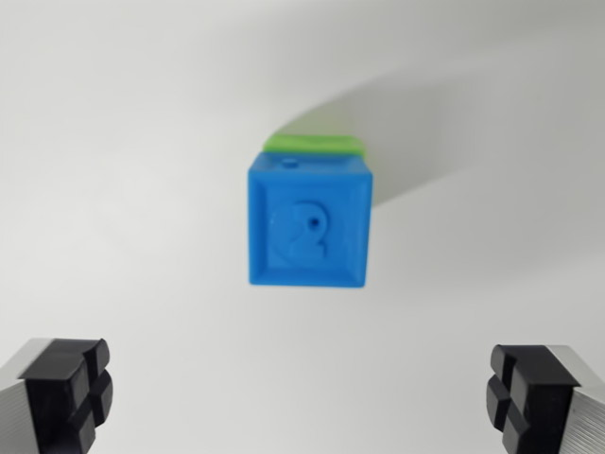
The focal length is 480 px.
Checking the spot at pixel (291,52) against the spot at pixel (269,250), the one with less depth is the spot at pixel (269,250).
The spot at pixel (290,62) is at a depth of 29.1 centimeters.
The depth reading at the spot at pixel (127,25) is 28.5 centimeters.
